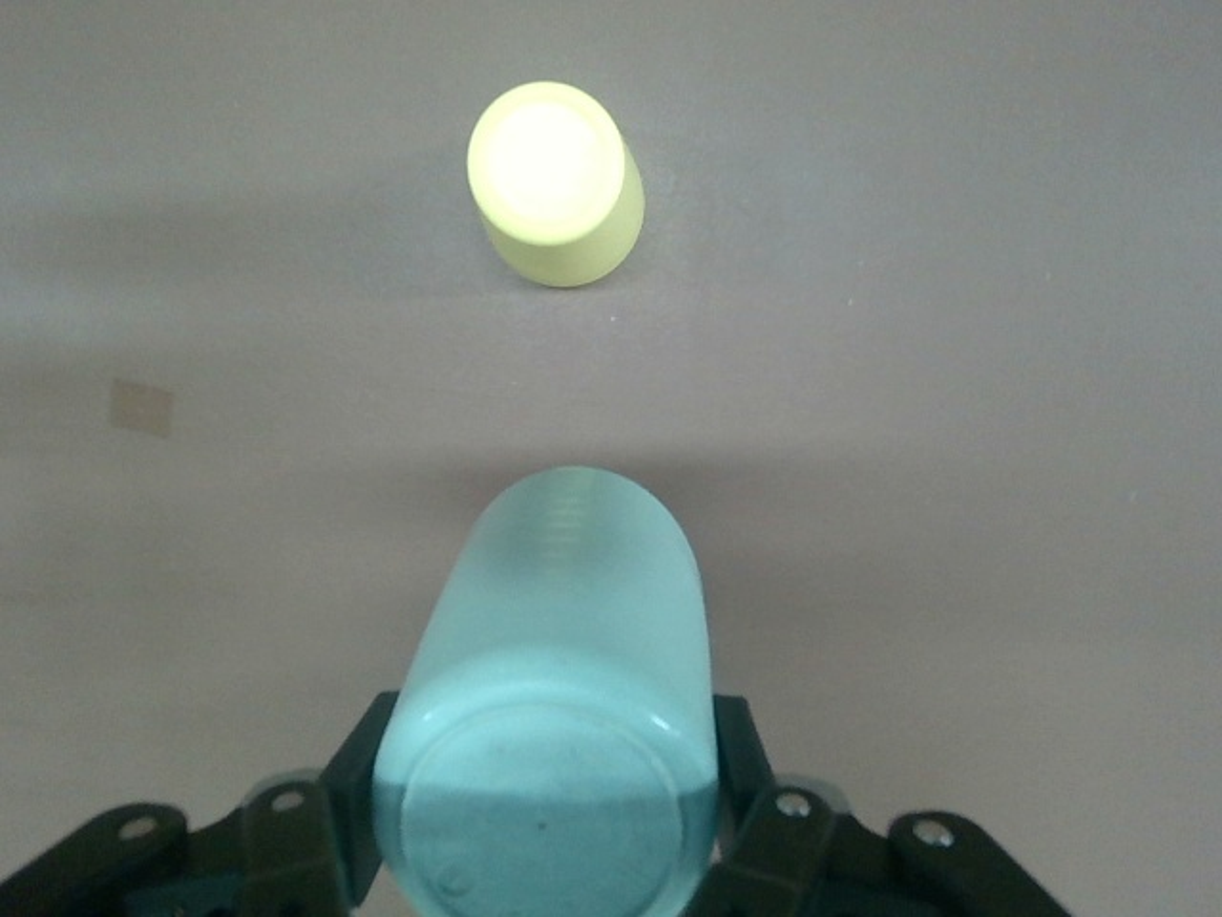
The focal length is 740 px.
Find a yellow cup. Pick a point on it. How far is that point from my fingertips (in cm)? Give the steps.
Where the fingertips would meet: pixel (567, 730), depth ~ 16.4 cm
Yellow cup: pixel (554, 176), depth ~ 26.4 cm
Forward = object depth - fingertip depth = 26.4 - 16.4 = 10.0 cm
Right of the fingertips ~ -1.1 cm
Down from the fingertips ~ -16.2 cm
Distance = sqrt(forward**2 + right**2 + down**2) = sqrt(10.0**2 + (-1.1)**2 + (-16.2)**2) = 19.1 cm
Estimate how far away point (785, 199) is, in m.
0.343
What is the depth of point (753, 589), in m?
0.373
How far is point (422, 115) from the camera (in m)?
0.338
